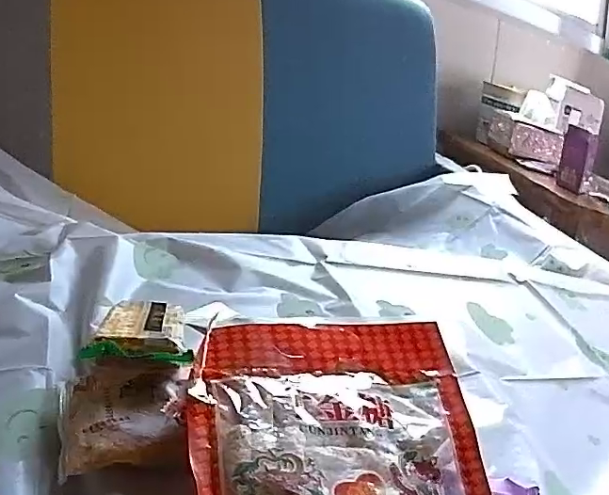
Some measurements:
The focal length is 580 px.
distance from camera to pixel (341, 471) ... 0.23 m
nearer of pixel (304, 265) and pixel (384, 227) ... Pixel (304, 265)
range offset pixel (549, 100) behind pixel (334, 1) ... 0.26 m
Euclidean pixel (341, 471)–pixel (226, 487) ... 0.05 m
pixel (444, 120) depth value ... 1.47 m
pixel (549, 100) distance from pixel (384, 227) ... 0.65 m
